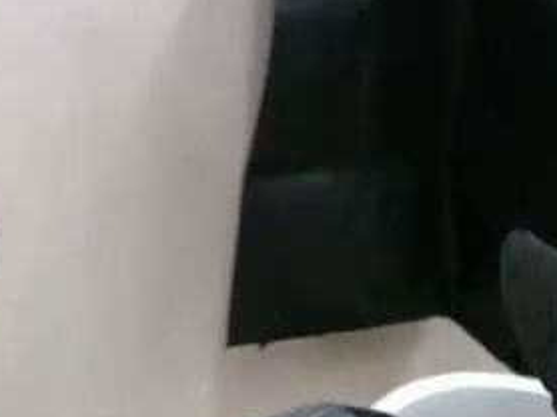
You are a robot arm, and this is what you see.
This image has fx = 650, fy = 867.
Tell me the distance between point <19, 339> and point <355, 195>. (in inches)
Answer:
roughly 12.1 in
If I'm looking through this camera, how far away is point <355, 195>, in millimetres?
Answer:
Estimated at 512 mm.
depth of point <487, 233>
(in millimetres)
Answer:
I'd say 557 mm.
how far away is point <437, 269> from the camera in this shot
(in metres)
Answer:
Maybe 0.585 m.
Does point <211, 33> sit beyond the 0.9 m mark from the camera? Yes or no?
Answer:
No.
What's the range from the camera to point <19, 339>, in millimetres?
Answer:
That's 550 mm.
